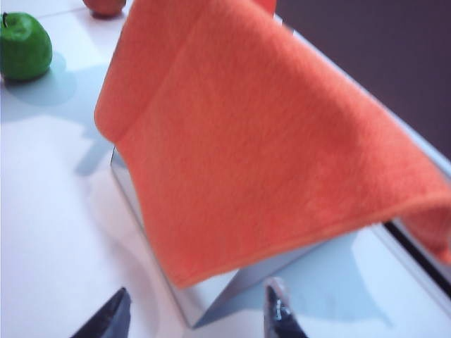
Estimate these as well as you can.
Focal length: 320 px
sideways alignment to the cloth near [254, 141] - right by 0.021m
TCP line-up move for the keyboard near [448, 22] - not found
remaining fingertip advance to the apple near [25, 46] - 0.340m
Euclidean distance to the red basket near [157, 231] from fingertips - no red basket in view
